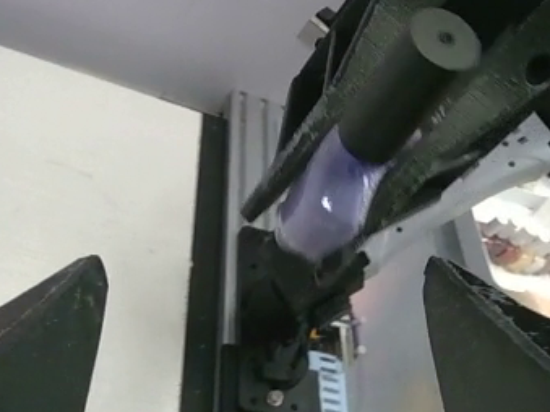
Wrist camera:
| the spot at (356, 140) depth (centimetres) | 13.8 |
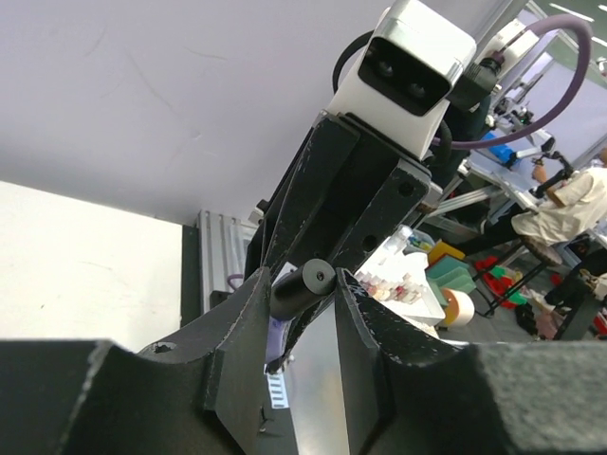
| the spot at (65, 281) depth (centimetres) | 52.5 |
